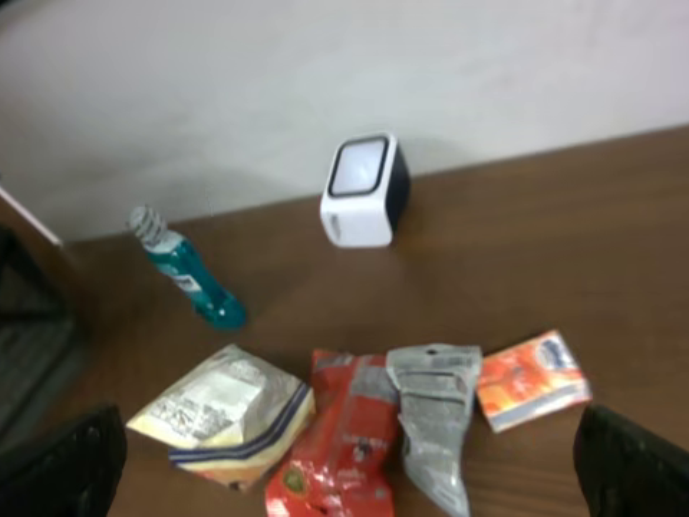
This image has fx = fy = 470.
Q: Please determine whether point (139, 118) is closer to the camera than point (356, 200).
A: No
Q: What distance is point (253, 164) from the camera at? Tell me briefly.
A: Measured from the camera, point (253, 164) is 70.7 cm away.
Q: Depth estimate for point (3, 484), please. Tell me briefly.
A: The camera is separated from point (3, 484) by 6.3 cm.
